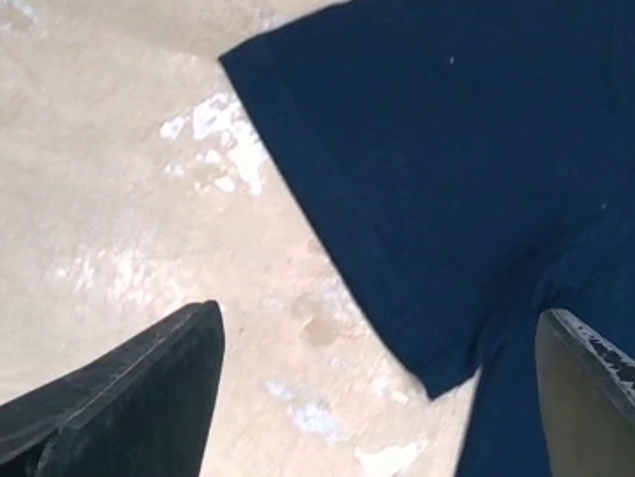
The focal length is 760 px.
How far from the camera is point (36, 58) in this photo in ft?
1.086

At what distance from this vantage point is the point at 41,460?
8.2 centimetres

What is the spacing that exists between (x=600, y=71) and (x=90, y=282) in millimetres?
247

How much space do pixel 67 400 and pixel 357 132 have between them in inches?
9.79

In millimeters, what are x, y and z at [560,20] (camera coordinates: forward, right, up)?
(344, 115, 104)

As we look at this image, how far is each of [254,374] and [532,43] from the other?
0.195 meters

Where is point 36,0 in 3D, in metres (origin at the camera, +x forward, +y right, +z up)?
(0.333, -0.118, 0.101)

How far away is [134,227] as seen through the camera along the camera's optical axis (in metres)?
0.329

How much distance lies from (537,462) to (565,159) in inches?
5.37

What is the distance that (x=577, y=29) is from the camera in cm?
34.4

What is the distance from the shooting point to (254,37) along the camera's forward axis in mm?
335

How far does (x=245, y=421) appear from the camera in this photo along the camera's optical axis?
12.89 inches

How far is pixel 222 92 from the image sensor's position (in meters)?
0.335

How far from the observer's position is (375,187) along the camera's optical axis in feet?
1.096

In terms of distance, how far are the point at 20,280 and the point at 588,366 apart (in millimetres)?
271

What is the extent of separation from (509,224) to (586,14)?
0.109 metres

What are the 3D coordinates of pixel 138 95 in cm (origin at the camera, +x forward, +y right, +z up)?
(33.3, -7.5, 6.1)

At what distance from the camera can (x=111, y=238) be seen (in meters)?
0.328
